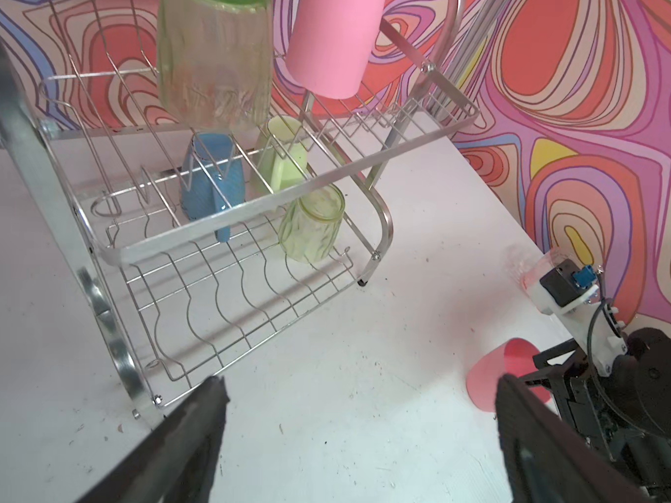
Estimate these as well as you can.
**Question:** 0.6m forward along the gripper axis — would that still leave it short of the pink cup located at (333, 39)? Reply YES or NO.
**Answer:** NO

**Question:** How much lateral travel brings the tool tip in line with the pink cup located at (333, 39)?
**Answer:** 0.019m to the left

**Question:** Are the gripper fingertips closer than 0.6m to the dish rack located at (188, 298)? Reply YES or NO.
**Answer:** YES

**Question:** Sideways move to line up with the pink tumbler located at (511, 357), please.
**Answer:** 0.211m to the right

**Question:** how far do I still have to push forward to be even with the pink tumbler located at (511, 357)
**Answer:** 0.258m

